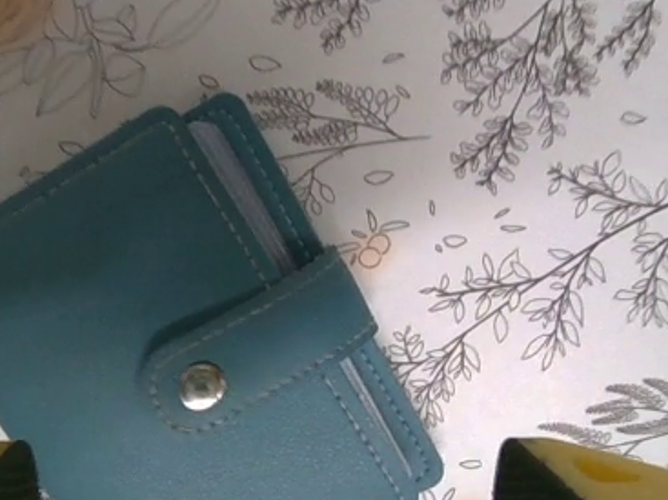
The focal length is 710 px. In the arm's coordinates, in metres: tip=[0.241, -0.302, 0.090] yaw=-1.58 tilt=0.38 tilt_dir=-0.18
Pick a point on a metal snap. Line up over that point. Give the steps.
Metal snap: at (201, 388)
Spot straight below the gripper: (245, 364)
Gap right in the picture ≈ -0.009 m
Gap up in the picture ≈ -0.004 m
Picture right, in the arm's axes = (cos(yaw), sin(yaw)) = (cos(-1.58), sin(-1.58)) = (-0.009, -1.000)
Picture up, in the arm's axes = (-sin(yaw), cos(yaw)) = (1.000, -0.009)
Move = gap right × picture right + gap up × picture up = -0.009 × (-0.009, -1.000) + (-0.004) × (1.000, -0.009) = (-0.004, 0.009) m
New position = tip + move = (0.241, -0.302) + (-0.004, 0.009) = (0.237, -0.293) m
Distance to move = √((-0.004)² + 0.009²) = 0.010 m
Lined up before moving (within 0.02 m)? 0.010 < 0.02, so yes
